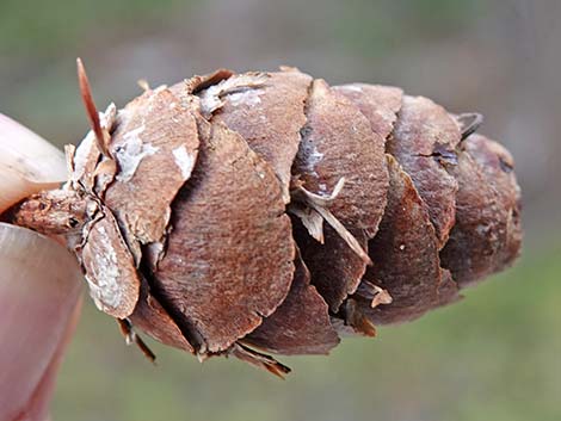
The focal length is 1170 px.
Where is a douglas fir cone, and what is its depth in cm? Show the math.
Location: (279, 212)
Opposite edges: (4, 216), (519, 205)
Apparent size = sqrt((519 - 4)^2 + (216 - 205)^2) = 515 px
Physical size ≈ 5.5 cm
Distance = focal length * physical size / apparent size = 1170 * 5.5 / 515 = 12.5 cm
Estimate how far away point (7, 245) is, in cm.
14.1
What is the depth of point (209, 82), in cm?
13.1
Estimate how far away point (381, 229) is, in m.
0.12
